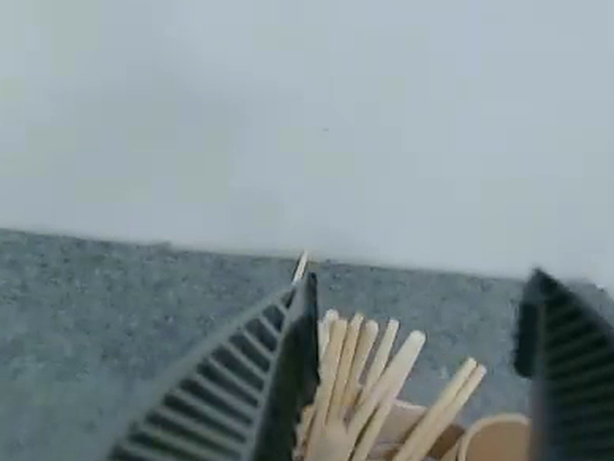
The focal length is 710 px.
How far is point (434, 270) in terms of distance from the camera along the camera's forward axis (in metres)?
0.632

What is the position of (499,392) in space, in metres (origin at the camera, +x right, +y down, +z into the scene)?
(0.155, 0.130, 0.575)

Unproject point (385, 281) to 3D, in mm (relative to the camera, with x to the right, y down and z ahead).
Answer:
(66, 43, 601)

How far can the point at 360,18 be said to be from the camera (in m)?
0.404

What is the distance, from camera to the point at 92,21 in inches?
14.70

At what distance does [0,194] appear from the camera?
1.476ft

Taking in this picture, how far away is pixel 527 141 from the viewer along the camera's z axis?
1.725 ft

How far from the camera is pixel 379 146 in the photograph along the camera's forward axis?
0.493 meters

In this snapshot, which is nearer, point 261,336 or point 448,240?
point 261,336

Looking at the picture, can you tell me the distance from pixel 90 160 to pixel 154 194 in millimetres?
49

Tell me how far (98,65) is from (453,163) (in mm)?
259

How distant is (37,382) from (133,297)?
0.273ft

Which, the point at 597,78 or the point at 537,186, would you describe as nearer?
the point at 597,78

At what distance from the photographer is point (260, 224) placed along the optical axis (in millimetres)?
528

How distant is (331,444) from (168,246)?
27.7 centimetres

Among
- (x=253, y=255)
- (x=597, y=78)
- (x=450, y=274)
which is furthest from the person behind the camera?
(x=450, y=274)

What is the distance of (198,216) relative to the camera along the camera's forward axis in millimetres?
506

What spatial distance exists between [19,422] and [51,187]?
0.136 metres

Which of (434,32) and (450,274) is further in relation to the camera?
(450,274)

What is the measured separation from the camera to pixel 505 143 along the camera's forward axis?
52.1 centimetres

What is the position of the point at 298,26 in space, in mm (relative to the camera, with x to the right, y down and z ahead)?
(-5, -116, 400)

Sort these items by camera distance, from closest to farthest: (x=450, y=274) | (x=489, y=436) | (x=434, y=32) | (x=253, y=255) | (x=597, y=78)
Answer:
(x=489, y=436) → (x=434, y=32) → (x=597, y=78) → (x=253, y=255) → (x=450, y=274)

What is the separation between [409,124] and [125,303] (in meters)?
0.220
